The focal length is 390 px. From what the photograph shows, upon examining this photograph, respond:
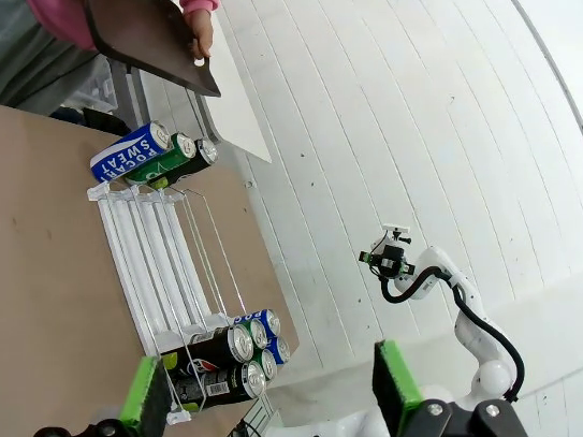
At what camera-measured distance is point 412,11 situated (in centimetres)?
198.4

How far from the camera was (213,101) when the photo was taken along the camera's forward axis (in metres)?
1.271

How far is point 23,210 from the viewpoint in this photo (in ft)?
1.326

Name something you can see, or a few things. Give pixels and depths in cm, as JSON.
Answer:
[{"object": "rack", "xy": [155, 264], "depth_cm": 63.0}]

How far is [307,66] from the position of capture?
2.143 m

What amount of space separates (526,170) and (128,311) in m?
2.058

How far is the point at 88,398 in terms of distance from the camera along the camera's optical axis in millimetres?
396

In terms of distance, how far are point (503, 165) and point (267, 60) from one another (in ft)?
4.830

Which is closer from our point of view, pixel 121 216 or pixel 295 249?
pixel 121 216

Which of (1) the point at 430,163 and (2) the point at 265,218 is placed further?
(2) the point at 265,218

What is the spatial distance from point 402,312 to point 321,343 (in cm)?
49.1

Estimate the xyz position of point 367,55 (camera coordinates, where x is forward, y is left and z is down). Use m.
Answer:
(2.057, -0.433, -0.928)

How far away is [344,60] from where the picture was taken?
6.862ft

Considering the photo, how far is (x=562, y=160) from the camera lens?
5.854ft

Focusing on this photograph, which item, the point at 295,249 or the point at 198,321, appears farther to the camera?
the point at 295,249

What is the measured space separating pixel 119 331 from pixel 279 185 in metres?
1.749

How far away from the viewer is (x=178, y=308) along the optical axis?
0.643 meters

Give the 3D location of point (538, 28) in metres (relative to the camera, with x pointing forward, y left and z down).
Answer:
(1.797, -1.470, -1.149)
